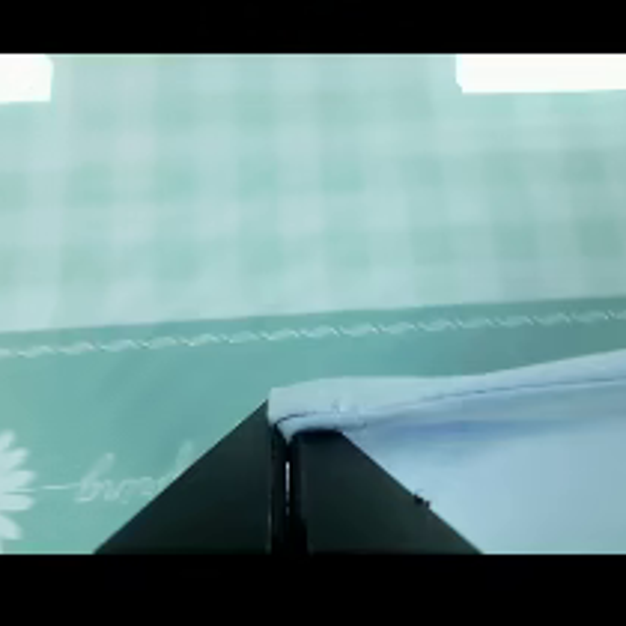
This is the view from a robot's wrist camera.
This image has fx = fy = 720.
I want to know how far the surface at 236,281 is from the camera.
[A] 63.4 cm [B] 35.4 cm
A
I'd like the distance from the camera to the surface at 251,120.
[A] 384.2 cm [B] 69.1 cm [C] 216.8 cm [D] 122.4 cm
B
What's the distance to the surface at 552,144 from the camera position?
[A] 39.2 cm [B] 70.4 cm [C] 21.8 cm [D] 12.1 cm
B
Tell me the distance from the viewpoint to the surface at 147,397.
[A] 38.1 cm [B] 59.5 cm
B
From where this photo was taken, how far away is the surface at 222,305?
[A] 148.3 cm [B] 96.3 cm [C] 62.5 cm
C
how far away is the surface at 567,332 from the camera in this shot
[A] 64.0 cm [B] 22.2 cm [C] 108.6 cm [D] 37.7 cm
A
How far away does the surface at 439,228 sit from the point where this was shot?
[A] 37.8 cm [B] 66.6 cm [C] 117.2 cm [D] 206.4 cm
B
